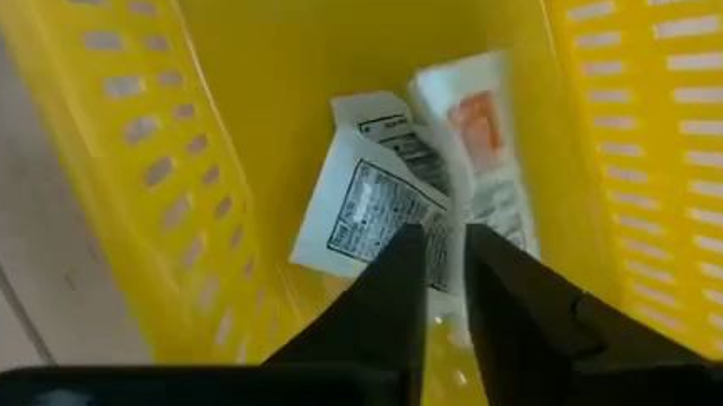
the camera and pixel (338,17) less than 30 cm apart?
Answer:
Yes
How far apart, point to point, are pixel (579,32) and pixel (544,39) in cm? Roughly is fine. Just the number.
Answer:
1
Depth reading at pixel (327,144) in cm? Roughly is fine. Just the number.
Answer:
13
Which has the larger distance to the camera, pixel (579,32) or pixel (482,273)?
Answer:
pixel (579,32)
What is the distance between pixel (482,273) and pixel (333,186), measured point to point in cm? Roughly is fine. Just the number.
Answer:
4
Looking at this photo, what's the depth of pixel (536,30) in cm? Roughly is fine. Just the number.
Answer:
13
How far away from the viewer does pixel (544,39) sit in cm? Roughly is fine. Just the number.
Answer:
13
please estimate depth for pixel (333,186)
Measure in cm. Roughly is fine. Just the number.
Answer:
12
